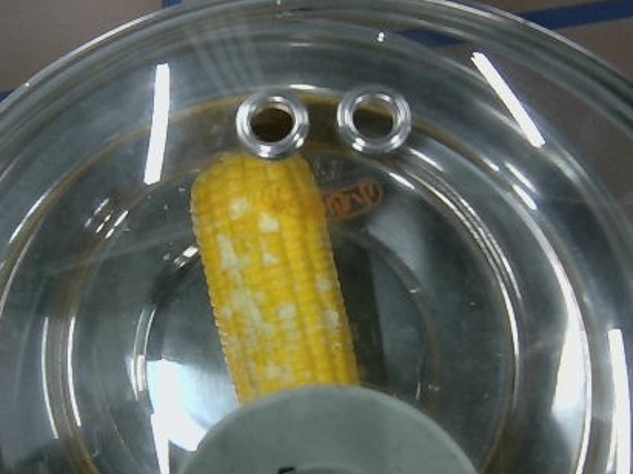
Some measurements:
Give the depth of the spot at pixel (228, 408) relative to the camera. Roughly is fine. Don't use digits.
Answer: Twenty-nine centimetres.
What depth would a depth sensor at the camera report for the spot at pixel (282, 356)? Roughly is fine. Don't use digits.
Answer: Twenty-six centimetres.
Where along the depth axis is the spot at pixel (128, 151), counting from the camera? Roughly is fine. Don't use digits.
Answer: Twenty-one centimetres.
